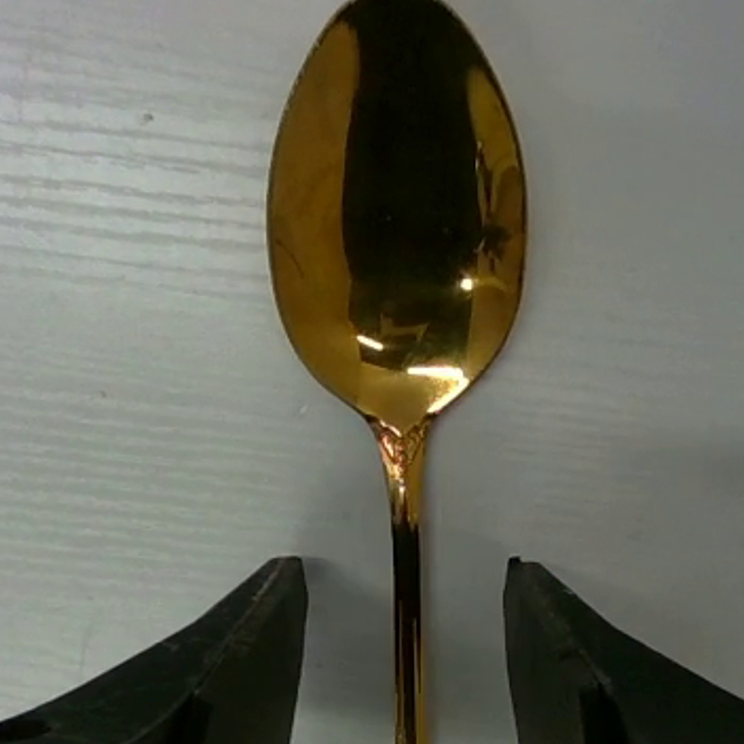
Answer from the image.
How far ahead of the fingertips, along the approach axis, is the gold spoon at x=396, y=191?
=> 0.039 m
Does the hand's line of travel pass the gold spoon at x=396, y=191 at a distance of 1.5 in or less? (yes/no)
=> no
